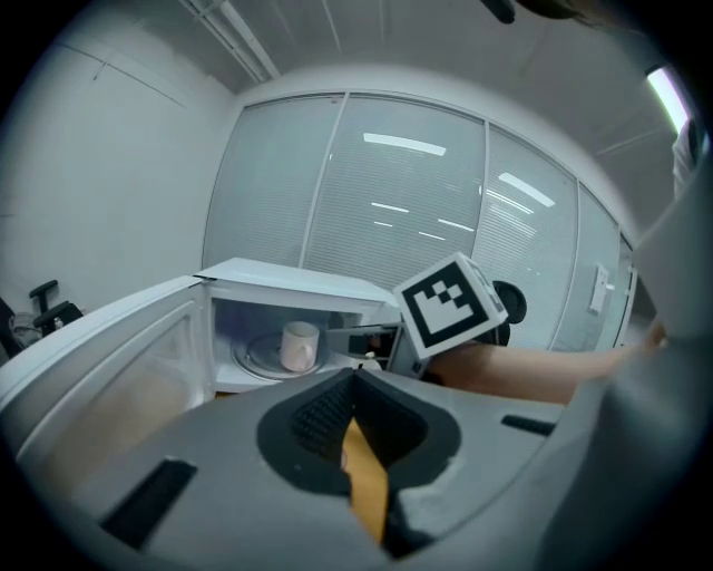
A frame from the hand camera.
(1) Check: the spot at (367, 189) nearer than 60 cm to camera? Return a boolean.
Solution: False
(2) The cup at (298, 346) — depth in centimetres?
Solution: 32.9 cm
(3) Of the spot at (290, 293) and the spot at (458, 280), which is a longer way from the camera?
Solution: The spot at (290, 293)
